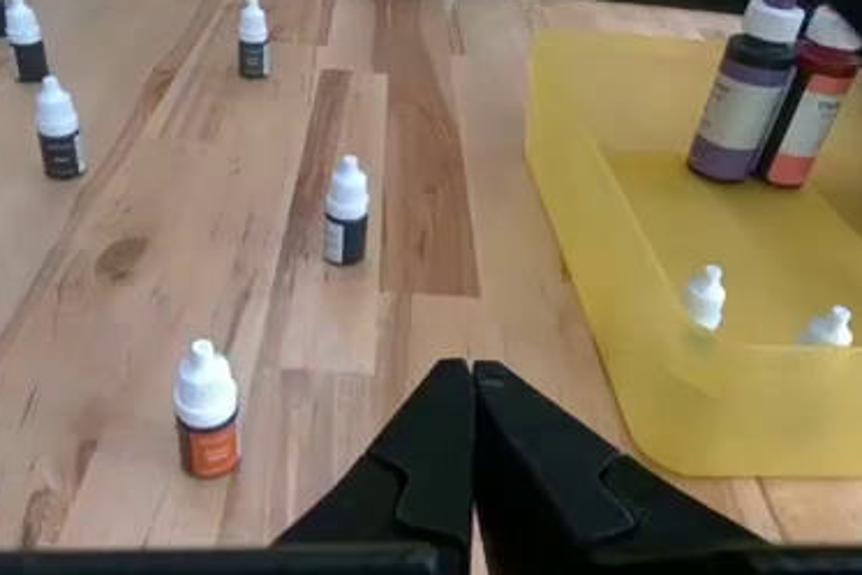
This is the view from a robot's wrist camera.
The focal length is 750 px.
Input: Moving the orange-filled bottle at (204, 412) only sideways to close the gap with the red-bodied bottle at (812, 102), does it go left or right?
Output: Right.
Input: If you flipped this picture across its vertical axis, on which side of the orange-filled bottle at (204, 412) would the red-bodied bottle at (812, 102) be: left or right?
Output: Left.
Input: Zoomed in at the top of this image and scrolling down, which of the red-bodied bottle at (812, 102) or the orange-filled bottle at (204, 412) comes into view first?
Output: The red-bodied bottle.
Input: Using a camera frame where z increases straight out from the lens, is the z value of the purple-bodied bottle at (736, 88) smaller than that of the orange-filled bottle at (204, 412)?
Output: No.
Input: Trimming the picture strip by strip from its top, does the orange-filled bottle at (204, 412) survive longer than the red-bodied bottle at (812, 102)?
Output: Yes.
